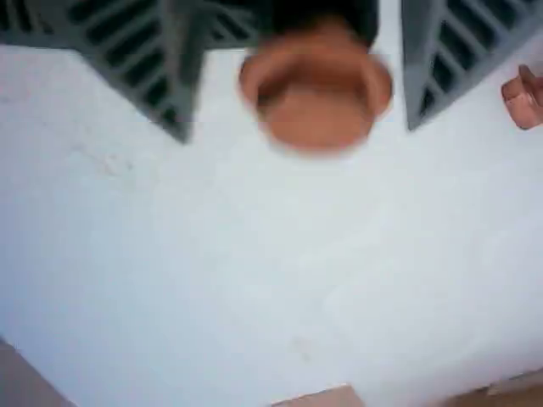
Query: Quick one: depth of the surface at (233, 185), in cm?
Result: around 26.5 centimetres
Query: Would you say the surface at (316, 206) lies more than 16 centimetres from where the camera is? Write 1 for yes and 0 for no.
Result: 1
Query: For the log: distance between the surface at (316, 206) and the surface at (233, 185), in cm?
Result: around 6.0 centimetres
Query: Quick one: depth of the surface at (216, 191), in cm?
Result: around 26.0 centimetres
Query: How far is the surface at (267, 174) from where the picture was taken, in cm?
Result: around 27.5 centimetres
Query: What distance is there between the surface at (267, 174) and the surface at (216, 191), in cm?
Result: around 3.9 centimetres
